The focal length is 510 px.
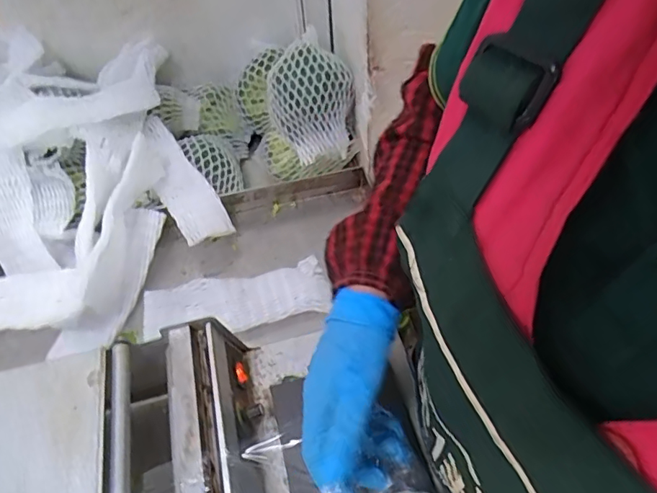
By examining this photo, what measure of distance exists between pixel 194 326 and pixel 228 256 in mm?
209

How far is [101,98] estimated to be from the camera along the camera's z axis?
2.245 feet

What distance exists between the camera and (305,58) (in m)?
0.687

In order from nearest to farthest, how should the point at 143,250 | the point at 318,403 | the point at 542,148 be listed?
the point at 542,148 < the point at 318,403 < the point at 143,250

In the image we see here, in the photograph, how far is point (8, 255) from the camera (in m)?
0.655

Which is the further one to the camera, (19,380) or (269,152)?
(269,152)

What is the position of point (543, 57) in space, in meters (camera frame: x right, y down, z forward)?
(0.086, -0.075, 0.205)

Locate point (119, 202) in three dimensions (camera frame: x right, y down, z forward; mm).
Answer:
(-255, -54, 626)

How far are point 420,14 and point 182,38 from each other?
0.397 metres

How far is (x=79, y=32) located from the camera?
76.2cm

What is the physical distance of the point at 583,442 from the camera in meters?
0.183

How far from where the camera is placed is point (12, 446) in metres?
0.423

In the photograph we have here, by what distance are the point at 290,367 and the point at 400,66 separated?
37.0cm

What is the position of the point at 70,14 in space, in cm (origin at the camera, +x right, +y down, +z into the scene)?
(-35.6, -32.1, 71.0)

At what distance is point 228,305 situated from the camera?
0.607m

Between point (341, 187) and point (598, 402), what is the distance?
22.43 inches

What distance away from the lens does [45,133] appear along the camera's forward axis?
619 millimetres

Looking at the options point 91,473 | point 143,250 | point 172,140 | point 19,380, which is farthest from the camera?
point 172,140

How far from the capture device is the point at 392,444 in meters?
0.392

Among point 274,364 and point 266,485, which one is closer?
point 266,485

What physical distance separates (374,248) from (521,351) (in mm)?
187

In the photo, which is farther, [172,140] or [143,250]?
[172,140]

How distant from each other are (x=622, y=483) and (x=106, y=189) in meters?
0.645
